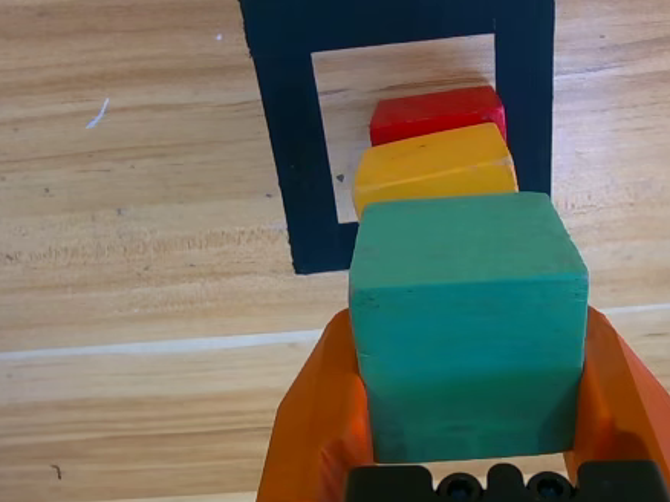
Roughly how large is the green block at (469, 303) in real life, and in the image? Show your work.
Real size ≈ 5.3 cm
Edges: (462, 198), (481, 456)
Size in pixels = sqrt((481 - 462)^2 + (456 - 198)^2) = 259 px
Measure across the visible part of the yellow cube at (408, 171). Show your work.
Real size ≈ 3.9 cm
Edges: (355, 180), (509, 155)
Size in pixels = sqrt((509 - 355)^2 + (180 - 155)^2) = 156 px
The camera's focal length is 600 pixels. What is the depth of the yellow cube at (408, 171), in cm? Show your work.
Depth = focal length * real size / size in pixels = 600 * 3.9 / 156 = 15.0 cm
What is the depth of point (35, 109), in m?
0.21
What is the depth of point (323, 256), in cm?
24.0
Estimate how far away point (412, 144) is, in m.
0.17
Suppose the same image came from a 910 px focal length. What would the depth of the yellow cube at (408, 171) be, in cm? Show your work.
Depth = focal length * real size / size in pixels = 910 * 3.9 / 156 = 22.8 cm
